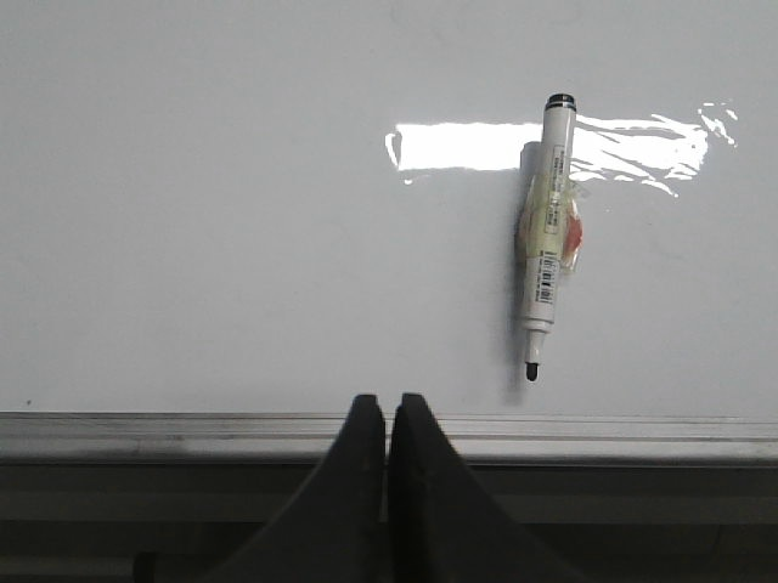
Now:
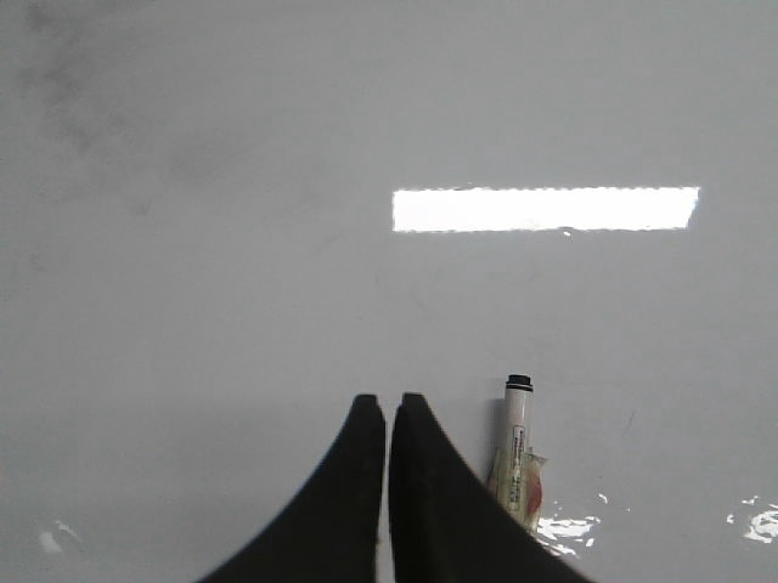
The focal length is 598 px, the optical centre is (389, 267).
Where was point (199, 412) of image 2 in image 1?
[184, 139]
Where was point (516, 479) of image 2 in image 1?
[555, 201]
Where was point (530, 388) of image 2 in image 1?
[573, 106]
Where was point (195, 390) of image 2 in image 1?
[179, 117]
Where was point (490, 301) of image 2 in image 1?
[525, 37]
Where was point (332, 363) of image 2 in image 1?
[339, 96]
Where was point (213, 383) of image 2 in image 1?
[200, 110]
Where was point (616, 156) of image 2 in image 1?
out of view
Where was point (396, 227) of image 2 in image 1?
out of view
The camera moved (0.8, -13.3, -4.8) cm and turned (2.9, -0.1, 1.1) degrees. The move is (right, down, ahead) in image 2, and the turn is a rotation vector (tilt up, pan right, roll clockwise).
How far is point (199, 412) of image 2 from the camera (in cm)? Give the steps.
Match in image 1: (184, 139)
Lens distortion: small
Without the rotation = (184, 139) rotated by (-2.9, 0.1, -1.1) degrees = (185, 174)
Parallax in y = 174 - 412 = -238 px
Pixels from centre = 174 - 267 = -93 px
Depth = (focal length · move down - pixels from centre · move ahead) / parallax = (598 · (-13.3) - (-93) · (-4.8)) / (-238) = (-7953.4 - 446.4) / (-238) = -8399.8 / (-238) = 35.3 cm
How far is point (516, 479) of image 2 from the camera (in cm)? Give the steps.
Match in image 1: (555, 201)
Lens distortion: small
Without the rotation = (555, 201) rotated by (-2.9, 0.1, -1.1) degrees = (554, 228)
Parallax in y = 228 - 479 = -251 px
Pixels from centre = 228 - 267 = -39 px
Depth = (focal length · move down - pixels from centre · move ahead) / parallax = (598 · (-13.3) - (-39) · (-4.8)) / (-251) = (-7953.4 - 187.2) / (-251) = -8140.6 / (-251) = 32.4 cm
